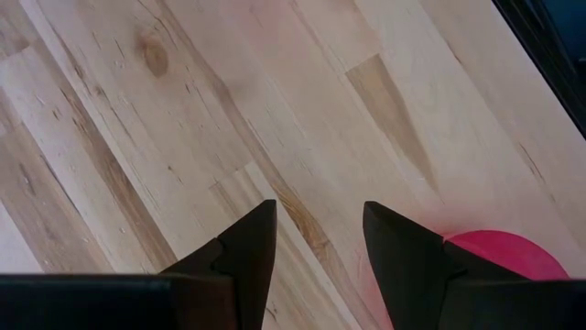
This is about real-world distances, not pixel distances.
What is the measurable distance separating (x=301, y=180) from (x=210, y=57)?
4.64 inches

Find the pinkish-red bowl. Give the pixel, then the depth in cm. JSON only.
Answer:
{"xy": [508, 254], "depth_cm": 17.8}

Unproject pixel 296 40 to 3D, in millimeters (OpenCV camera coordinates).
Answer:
(1, -99, 230)

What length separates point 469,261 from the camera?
0.063m

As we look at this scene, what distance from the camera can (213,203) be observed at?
22.2 centimetres

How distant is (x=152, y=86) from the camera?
0.740 feet

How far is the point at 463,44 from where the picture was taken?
233mm

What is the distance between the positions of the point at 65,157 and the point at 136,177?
5.7cm

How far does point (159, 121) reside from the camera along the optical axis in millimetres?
225

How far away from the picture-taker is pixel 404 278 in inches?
2.98

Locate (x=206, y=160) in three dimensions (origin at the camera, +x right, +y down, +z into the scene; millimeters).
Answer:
(-67, -6, 224)

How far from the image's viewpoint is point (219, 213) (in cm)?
22.2

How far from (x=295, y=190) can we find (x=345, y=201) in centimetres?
3.9

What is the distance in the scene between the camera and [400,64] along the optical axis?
23.1cm

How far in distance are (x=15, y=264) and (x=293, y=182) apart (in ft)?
0.703
